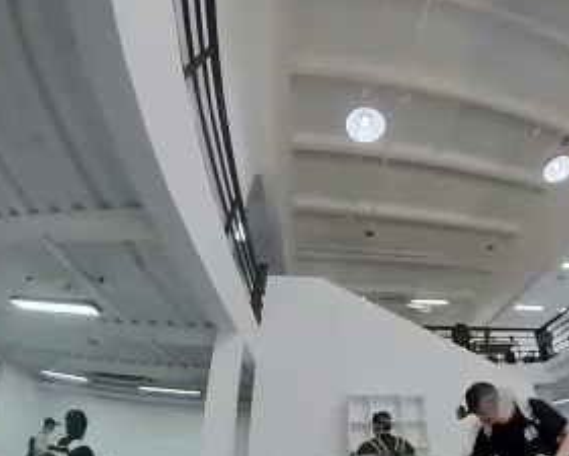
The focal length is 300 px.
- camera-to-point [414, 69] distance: 4.71 m
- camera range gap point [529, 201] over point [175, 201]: 4.18 m
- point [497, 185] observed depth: 5.96 m
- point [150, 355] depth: 4.96 m
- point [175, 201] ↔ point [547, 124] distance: 6.24 m
